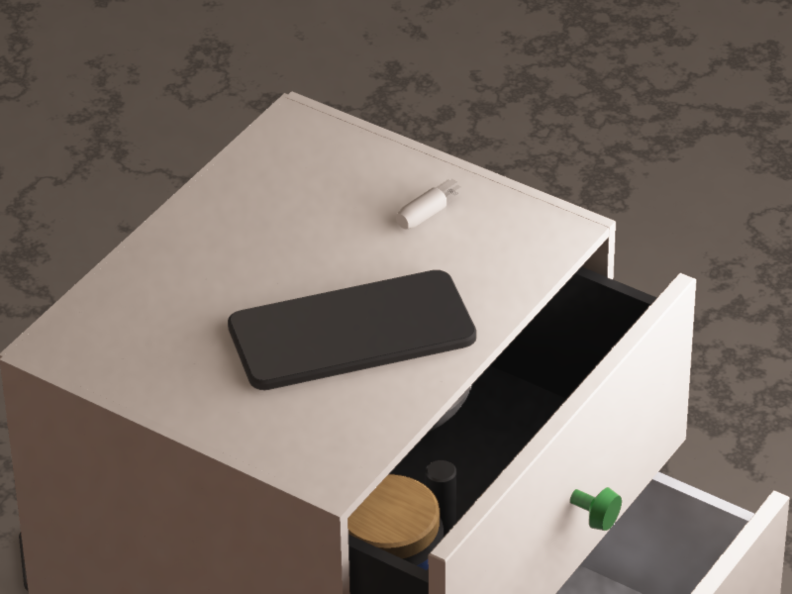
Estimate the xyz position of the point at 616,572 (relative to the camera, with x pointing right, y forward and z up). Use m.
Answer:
(0.155, 2.307, -0.193)

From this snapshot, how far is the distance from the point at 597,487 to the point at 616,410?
55 millimetres

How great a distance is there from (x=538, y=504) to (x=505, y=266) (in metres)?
0.172

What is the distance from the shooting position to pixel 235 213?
7.037 ft

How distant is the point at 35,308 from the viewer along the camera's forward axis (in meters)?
3.017

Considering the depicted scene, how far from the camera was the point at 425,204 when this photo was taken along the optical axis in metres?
2.128

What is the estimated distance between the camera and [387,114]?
3225 millimetres

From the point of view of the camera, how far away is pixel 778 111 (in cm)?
322.1

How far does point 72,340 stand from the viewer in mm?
2055

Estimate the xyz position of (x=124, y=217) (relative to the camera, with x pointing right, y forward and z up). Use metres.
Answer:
(-0.257, 3.112, 0.075)

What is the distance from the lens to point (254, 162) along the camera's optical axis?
2.183 meters

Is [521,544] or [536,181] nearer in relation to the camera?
[521,544]

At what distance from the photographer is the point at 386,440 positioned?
1.984 meters

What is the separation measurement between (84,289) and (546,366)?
1.088ft

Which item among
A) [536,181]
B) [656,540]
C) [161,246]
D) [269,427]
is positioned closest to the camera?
[269,427]

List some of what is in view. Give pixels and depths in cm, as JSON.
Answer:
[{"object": "plug", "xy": [428, 204], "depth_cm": 212.9}, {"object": "cylinder", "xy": [444, 490], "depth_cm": 210.9}]

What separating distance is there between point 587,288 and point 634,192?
0.987 m

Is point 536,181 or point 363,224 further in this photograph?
point 536,181
